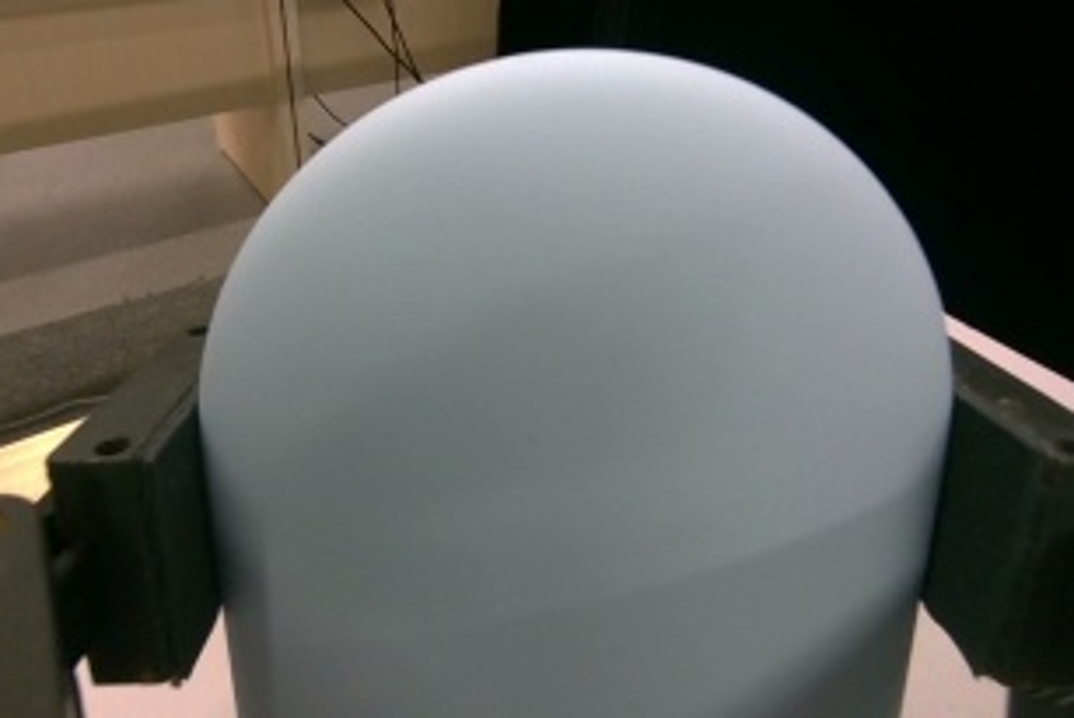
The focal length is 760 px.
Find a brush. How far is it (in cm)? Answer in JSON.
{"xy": [578, 313], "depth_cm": 6.8}
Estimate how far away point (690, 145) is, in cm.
7.3
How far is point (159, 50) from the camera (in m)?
1.465
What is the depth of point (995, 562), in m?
0.073
